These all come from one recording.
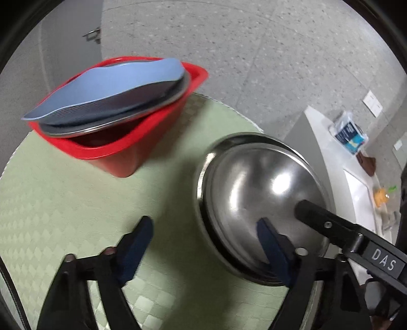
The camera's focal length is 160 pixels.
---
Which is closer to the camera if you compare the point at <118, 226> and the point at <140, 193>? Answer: point at <118, 226>
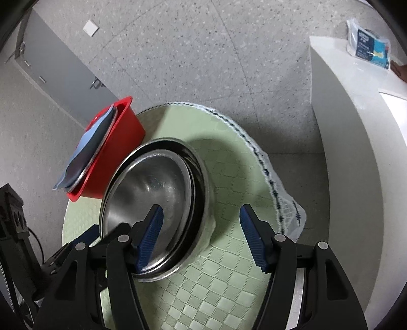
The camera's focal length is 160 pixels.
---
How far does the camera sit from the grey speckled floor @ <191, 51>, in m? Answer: 0.564
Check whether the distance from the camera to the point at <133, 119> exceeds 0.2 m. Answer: yes
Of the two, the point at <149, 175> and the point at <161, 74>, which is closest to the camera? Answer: point at <149, 175>
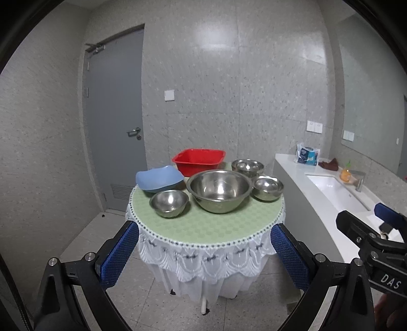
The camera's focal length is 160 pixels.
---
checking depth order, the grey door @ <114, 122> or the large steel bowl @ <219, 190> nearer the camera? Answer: large steel bowl
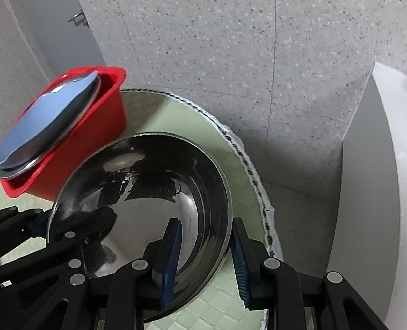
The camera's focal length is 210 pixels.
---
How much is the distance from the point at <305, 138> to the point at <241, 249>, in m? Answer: 0.858
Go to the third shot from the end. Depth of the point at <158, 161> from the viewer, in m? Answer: 0.157
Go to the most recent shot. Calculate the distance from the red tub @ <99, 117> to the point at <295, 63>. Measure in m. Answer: 0.621
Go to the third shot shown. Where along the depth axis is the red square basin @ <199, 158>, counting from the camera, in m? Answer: 0.811
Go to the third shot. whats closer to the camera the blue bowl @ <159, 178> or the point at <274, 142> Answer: blue bowl @ <159, 178>
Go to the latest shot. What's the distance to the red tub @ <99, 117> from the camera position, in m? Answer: 0.223
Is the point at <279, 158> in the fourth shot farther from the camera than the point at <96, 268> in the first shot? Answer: yes
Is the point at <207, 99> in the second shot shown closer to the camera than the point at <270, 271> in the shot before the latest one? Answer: yes
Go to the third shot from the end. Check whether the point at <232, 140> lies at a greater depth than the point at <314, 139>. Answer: no
